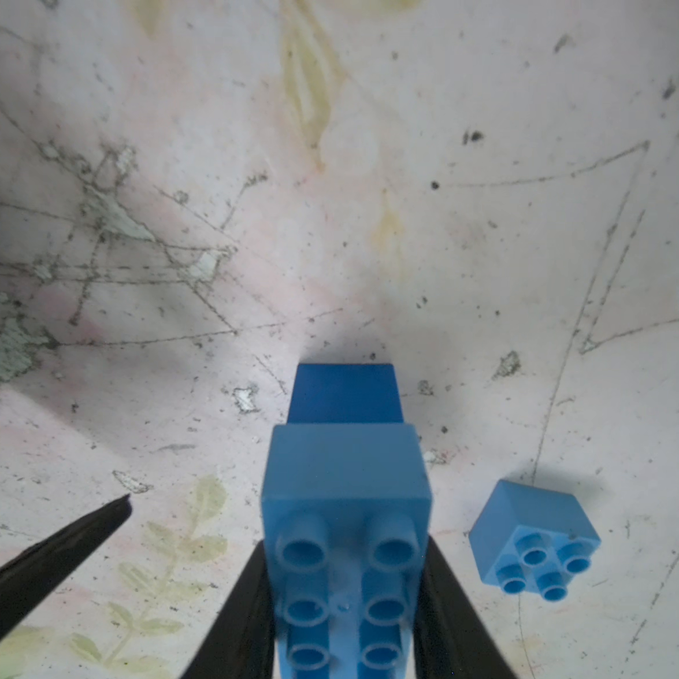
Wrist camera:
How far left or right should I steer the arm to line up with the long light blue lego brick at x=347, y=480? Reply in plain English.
The sideways correction needed to align the end effector with the long light blue lego brick at x=347, y=480 is 0.1 cm right.
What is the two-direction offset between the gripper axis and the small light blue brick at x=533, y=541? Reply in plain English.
The sideways and vertical offset from the gripper's axis to the small light blue brick at x=533, y=541 is 6.7 cm right and 3.0 cm down.
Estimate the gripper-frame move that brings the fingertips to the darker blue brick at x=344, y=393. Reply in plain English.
Getting the fingertips onto the darker blue brick at x=344, y=393 requires moving 0.1 cm right, 2.4 cm up and 3.3 cm forward.
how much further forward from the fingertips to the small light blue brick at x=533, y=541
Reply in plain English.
Ignoring sideways offset, the small light blue brick at x=533, y=541 is ahead of the fingertips along the gripper's pointing direction by 3.0 cm.
